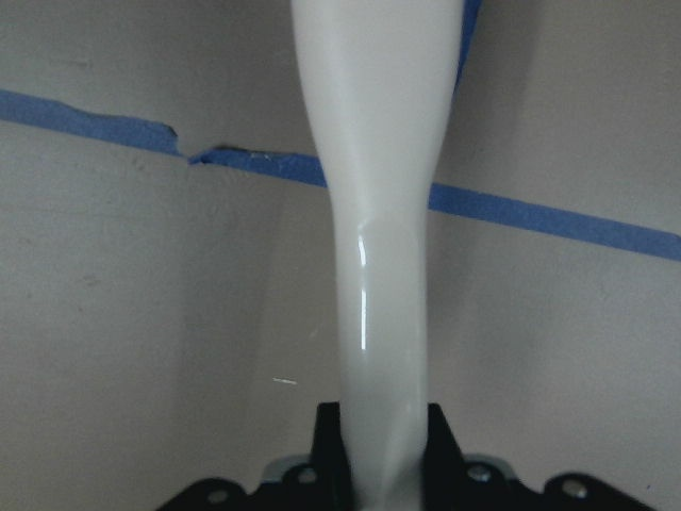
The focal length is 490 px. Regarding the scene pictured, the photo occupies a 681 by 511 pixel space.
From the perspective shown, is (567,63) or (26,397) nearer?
(567,63)

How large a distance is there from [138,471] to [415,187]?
189 mm

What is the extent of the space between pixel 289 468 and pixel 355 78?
0.308 ft

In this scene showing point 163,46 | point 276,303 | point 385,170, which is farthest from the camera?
point 276,303

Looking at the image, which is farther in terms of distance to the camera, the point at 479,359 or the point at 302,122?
the point at 479,359

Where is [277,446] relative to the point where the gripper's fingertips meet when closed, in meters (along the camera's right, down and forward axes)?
(-0.042, 0.026, 0.059)

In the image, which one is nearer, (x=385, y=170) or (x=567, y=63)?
(x=385, y=170)

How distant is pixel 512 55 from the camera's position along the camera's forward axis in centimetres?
15.8

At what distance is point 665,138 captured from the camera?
170 mm

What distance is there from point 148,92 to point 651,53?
16.5 centimetres

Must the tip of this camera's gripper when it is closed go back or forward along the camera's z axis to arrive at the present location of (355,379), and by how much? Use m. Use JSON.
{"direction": "back", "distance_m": 0.031}

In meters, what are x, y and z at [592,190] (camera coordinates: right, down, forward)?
(0.088, -0.022, 0.176)

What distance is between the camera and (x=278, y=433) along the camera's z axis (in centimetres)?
21.6

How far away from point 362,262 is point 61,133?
0.117 metres

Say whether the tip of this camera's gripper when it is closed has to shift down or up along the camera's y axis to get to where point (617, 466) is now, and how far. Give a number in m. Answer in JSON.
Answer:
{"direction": "down", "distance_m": 0.039}

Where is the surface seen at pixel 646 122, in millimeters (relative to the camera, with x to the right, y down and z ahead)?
(102, -44, 168)

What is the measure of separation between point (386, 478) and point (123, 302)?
0.398 feet

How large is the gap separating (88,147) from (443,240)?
129 millimetres

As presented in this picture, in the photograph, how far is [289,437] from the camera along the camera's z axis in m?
0.217

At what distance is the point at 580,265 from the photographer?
18.8cm

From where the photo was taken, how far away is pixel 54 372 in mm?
202

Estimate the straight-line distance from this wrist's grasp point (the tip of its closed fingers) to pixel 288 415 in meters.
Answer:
0.065

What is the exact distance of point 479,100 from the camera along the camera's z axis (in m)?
0.164

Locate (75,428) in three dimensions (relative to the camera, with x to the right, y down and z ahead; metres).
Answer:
(-0.118, 0.077, 0.213)

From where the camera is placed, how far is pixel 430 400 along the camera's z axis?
0.691ft

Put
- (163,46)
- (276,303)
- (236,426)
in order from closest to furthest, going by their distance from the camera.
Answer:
(163,46), (276,303), (236,426)

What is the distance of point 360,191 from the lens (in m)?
0.123
